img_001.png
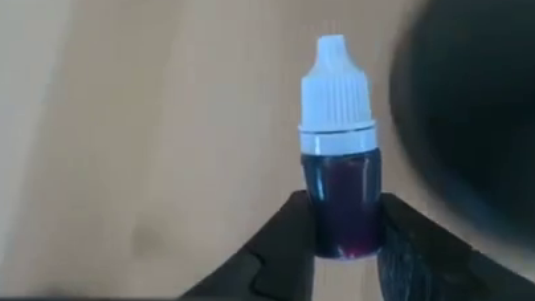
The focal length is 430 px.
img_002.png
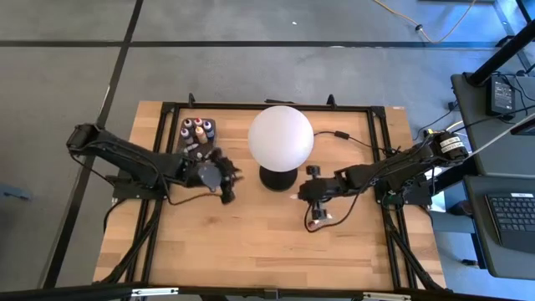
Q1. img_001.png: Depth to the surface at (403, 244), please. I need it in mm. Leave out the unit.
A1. 80

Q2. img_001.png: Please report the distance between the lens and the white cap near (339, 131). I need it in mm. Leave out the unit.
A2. 91

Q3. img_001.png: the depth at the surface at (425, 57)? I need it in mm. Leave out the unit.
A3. 174

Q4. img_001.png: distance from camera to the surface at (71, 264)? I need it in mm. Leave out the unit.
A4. 173

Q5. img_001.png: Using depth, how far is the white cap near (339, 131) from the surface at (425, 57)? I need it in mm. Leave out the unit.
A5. 103

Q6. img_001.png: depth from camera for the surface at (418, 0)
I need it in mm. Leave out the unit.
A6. 212

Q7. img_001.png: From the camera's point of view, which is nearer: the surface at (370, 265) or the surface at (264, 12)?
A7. surface at (370, 265)

